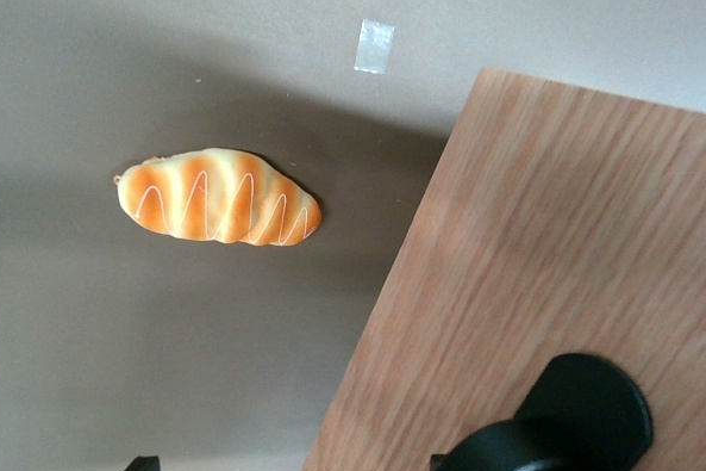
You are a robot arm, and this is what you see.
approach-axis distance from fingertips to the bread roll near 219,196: 5.6 inches
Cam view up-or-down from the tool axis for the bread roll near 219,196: up
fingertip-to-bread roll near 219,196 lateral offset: left 2.2 inches
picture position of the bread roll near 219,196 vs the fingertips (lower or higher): higher
